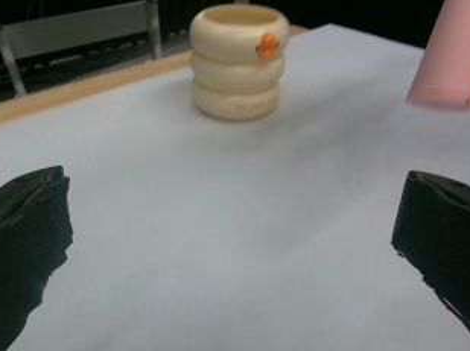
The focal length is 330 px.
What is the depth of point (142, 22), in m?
1.746
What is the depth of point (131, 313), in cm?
19.7
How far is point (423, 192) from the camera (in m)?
0.078
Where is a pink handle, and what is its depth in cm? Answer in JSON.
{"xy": [447, 75], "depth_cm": 17.4}
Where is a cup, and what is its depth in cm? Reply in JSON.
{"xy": [239, 32], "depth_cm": 30.4}
